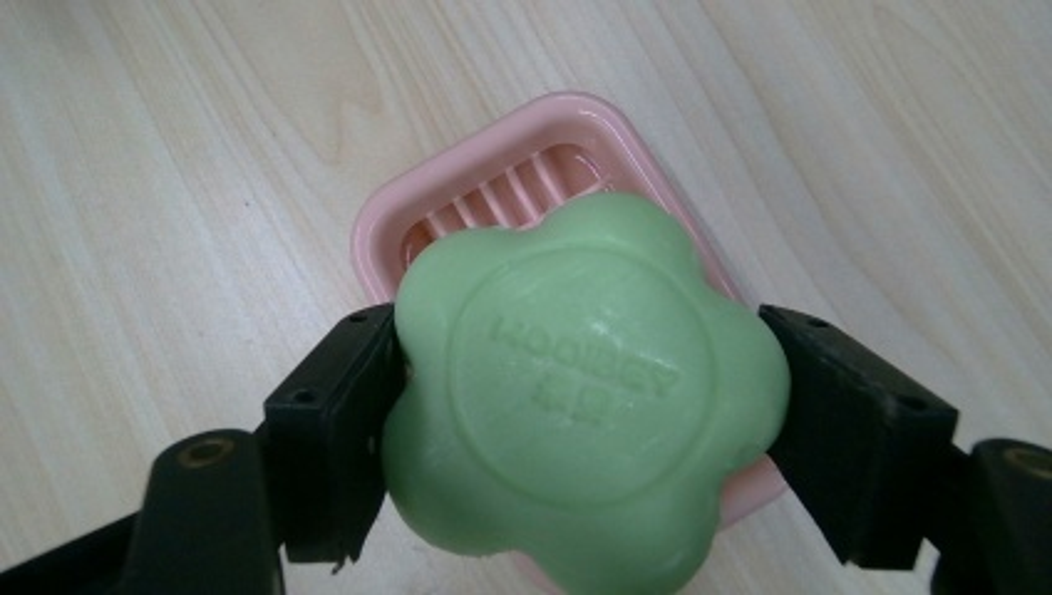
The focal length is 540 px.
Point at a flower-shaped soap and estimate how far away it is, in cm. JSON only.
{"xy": [596, 395], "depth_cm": 7.1}
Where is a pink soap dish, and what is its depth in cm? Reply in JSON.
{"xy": [559, 152], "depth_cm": 15.5}
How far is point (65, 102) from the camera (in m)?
0.187
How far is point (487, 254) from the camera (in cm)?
7.8
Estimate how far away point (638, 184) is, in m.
0.146
